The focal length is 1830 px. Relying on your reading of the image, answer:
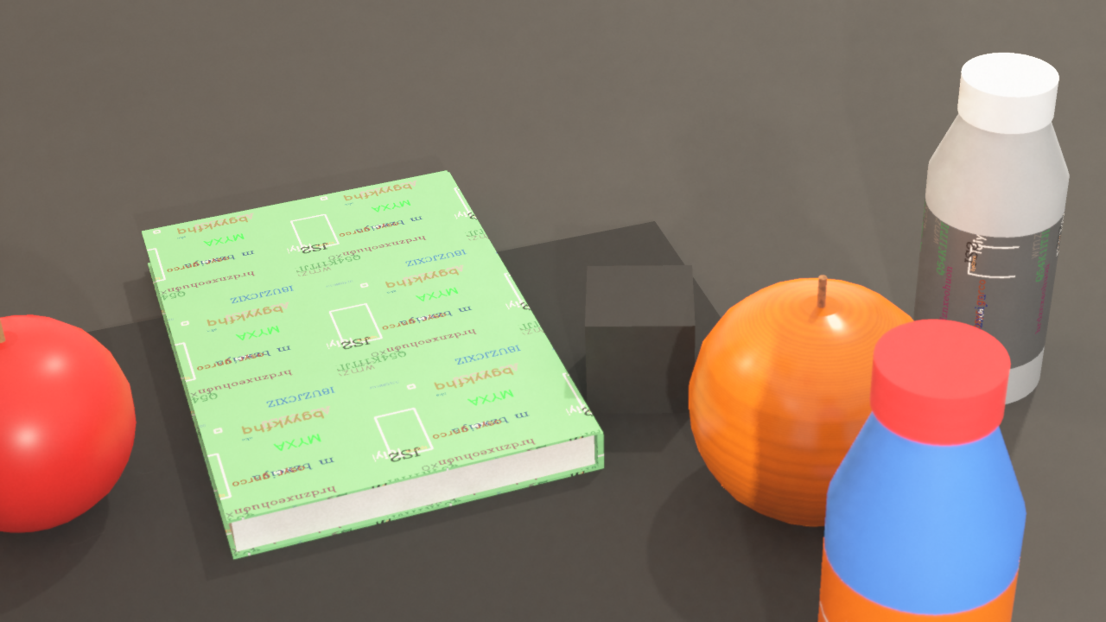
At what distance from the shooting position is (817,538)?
56.8cm

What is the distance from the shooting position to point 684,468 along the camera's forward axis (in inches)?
23.53

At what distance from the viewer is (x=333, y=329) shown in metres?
0.64

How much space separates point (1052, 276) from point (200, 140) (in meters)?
0.38

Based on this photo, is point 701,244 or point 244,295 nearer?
point 244,295

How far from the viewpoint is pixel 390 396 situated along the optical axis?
60.9 cm

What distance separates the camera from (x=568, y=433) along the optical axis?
0.59 metres

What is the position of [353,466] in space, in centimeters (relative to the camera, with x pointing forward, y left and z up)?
(57.9, 6.3, -4.9)

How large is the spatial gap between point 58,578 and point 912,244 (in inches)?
13.45

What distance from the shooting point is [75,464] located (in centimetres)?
55.3

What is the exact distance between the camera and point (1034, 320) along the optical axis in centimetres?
60.8

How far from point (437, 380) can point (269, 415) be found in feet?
0.19

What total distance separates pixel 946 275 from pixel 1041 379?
2.48 inches

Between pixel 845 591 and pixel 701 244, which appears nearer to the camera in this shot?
pixel 845 591

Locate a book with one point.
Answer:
[361,362]

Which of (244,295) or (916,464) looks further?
(244,295)

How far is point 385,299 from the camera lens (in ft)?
2.15

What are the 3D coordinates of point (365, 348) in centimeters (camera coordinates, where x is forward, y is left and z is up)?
(63.2, 6.5, -1.3)
